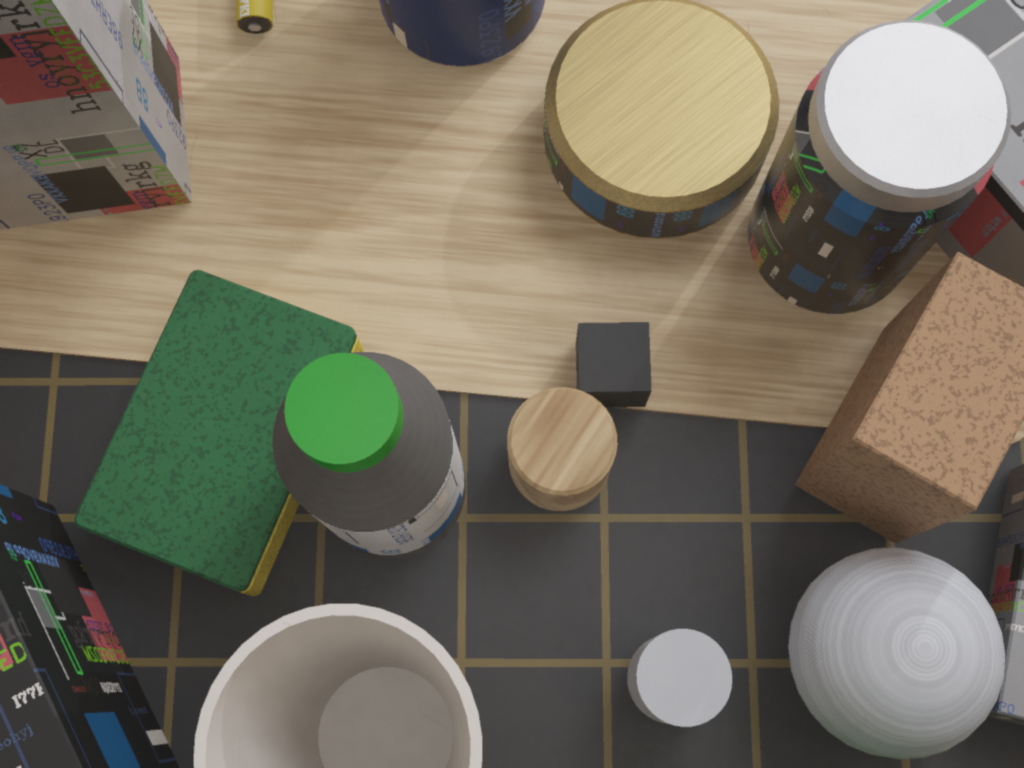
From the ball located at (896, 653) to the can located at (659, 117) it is 20.1 cm.
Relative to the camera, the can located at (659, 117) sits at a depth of 44.8 cm.
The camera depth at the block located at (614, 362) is 43.7 cm.
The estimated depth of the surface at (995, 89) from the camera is 36.4 cm.
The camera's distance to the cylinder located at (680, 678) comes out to 39.8 cm.
